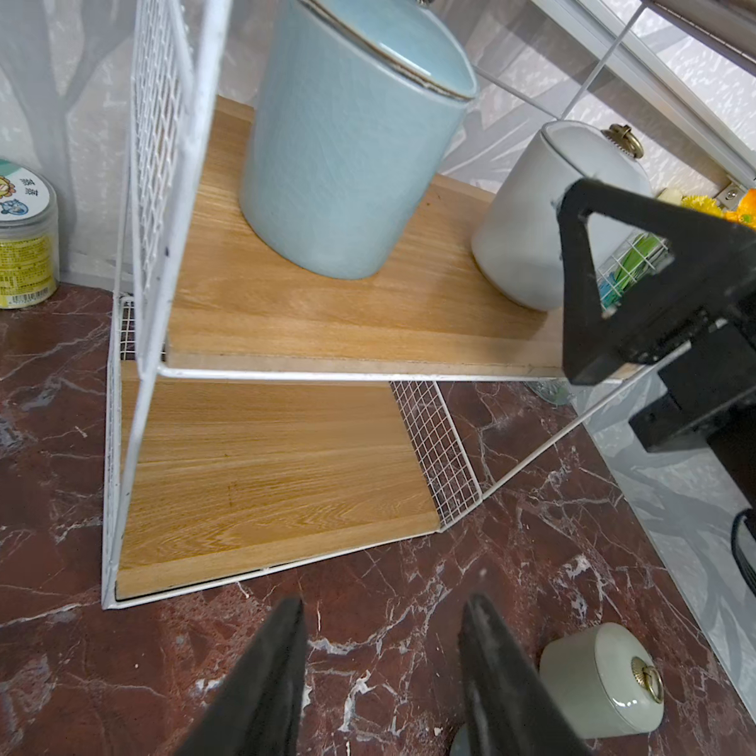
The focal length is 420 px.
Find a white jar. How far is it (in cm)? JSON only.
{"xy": [518, 242], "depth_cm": 24.3}
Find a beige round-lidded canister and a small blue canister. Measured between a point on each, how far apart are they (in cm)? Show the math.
Beige round-lidded canister: pixel (601, 678), depth ≈ 35.4 cm
Small blue canister: pixel (370, 85), depth ≈ 14.1 cm
Gap across the image ≈ 37.7 cm
Depth gap = 35.4 − 14.1 = 21.3 cm
Distance = √(gap across the image² + depth gap²) = √(37.7² + 21.3²) = 43.3 cm
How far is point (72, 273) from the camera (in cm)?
43.0
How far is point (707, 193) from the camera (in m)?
0.639
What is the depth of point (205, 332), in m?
0.143
